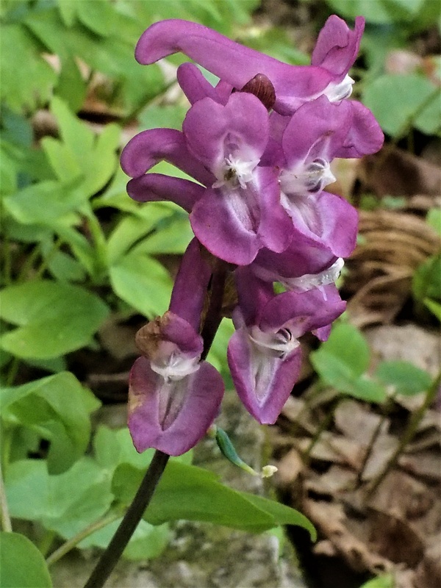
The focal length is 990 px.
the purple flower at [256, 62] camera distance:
0.112 meters
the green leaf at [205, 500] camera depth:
0.121 meters
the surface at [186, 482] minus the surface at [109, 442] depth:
-0.037 meters
